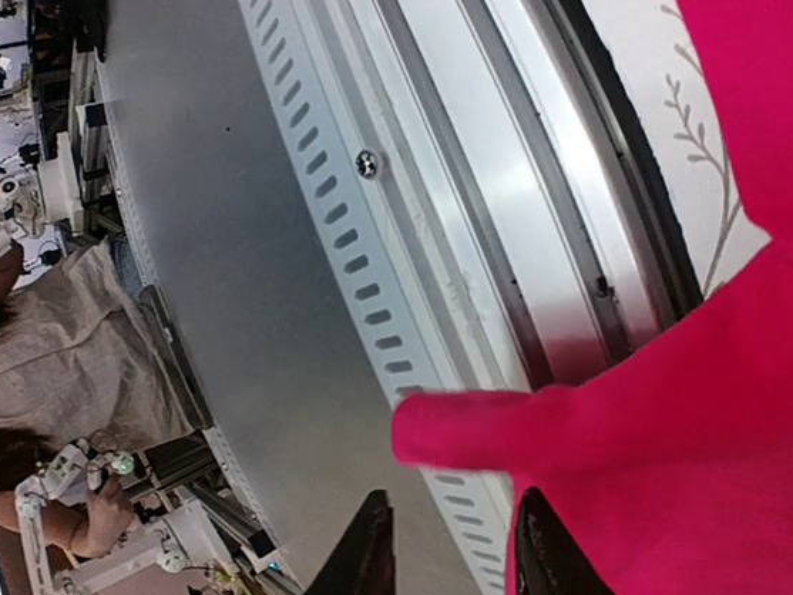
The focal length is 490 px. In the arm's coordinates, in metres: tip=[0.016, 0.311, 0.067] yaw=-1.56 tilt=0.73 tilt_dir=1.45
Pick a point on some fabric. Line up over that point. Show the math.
Fabric: pixel (725, 469)
Where the gripper would land: (551, 418)
Offset right in the picture ≈ 0.047 m
Offset up in the picture ≈ -0.003 m
Picture right, in the arm's axes = (cos(yaw), sin(yaw)) = (cos(-1.56), sin(-1.56)) = (0.011, -1.000)
Picture up, in the arm's axes = (-sin(yaw), cos(yaw)) = (1.000, 0.011)
Move = offset right * picture right + offset up * picture up = 0.047 * (0.011, -1.000) + (-0.003) * (1.000, 0.011) = (-0.002, -0.047) m
Goal = tip + move = (0.016, 0.311) + (-0.002, -0.047) = (0.014, 0.264) m
Length of the move = sqrt((-0.002)^2 + (-0.047)^2) = 0.047 m
Lined up before moving (within 0.02 m)? 0.047 >= 0.02, so no
